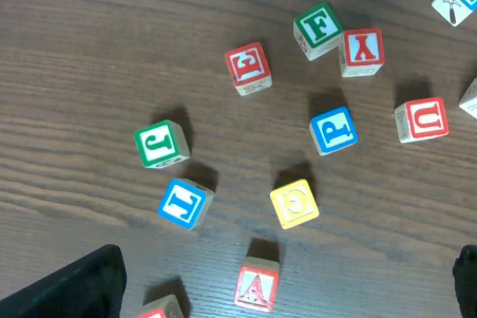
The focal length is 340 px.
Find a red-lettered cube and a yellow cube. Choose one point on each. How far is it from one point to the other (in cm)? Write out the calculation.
Red-lettered cube: pixel (245, 58), depth ≈ 27.2 cm
Yellow cube: pixel (291, 197), depth ≈ 26.2 cm
Difference across the image ≈ 11.4 cm
Depth difference = 27.2 - 26.2 = 1.0 cm
Distance = √(difference across the image² + depth difference²) = √(11.4² + 1.0²) = 11.4 cm
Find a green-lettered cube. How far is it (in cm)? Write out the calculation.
Location: (160, 137)
Edges: (139, 152), (184, 136)
Size in pixels = √((184 - 139)² + (152 - 136)²) = 48 px
Real size ≈ 3.6 cm
Distance = focal length × real size / size in pixels = 340 × 3.6 / 48 = 25.5 cm
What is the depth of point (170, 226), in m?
0.290
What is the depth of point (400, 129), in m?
0.287
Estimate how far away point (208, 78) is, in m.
0.302
